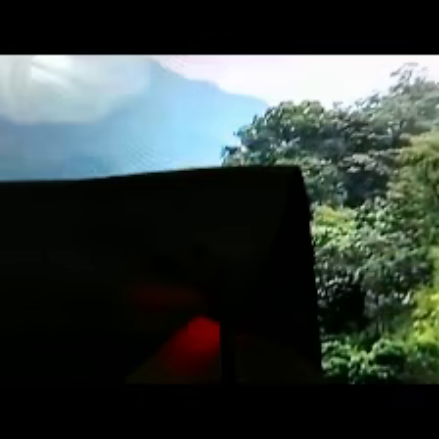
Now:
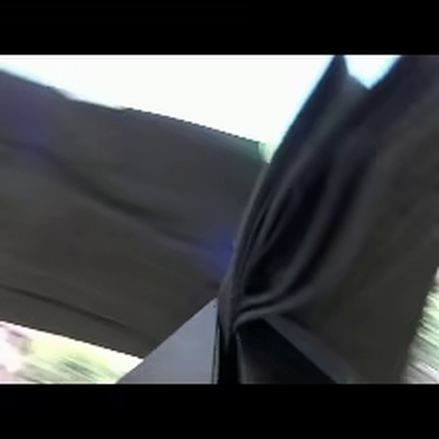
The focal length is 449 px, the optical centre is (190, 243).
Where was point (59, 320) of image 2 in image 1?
out of view
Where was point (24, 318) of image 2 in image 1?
out of view
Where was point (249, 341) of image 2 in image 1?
on the gripper
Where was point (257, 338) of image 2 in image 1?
on the gripper
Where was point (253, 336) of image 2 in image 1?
on the gripper
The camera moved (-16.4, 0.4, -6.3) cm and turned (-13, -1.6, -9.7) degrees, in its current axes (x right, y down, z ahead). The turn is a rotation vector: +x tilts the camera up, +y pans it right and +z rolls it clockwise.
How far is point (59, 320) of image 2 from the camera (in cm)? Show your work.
Same point in image 1: out of view, so can't triangulate
Estimated depth ≈ 45.2 cm
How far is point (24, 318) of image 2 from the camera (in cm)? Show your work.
Same point in image 1: out of view, so can't triangulate
Estimated depth ≈ 45.9 cm
